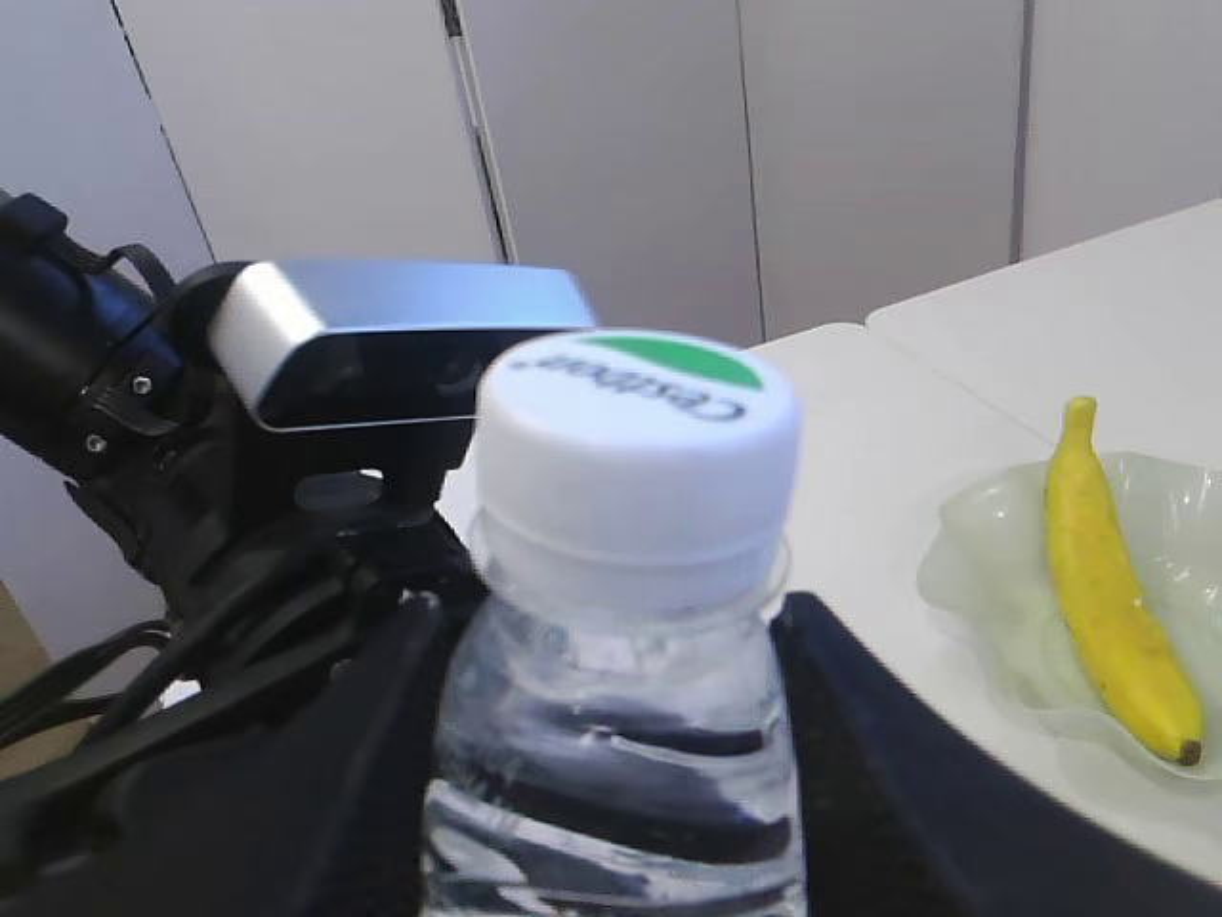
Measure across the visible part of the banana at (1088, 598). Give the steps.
Physical size ≈ 4.1 cm
Edges: (1060, 608), (1137, 581)
Size in pixels = sqrt((1137 - 1060)^2 + (608 - 581)^2) = 82 px
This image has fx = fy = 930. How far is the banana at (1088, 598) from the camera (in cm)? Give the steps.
Distance from the camera = focal length * physical size / size in pixels = 930 * 4.1 / 82 = 46.5 cm
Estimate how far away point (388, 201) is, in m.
1.36
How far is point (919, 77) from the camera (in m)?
1.49
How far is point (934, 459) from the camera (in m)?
0.67
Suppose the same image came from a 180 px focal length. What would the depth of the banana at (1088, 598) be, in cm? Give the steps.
Distance from the camera = focal length * physical size / size in pixels = 180 * 4.1 / 82 = 9.0 cm
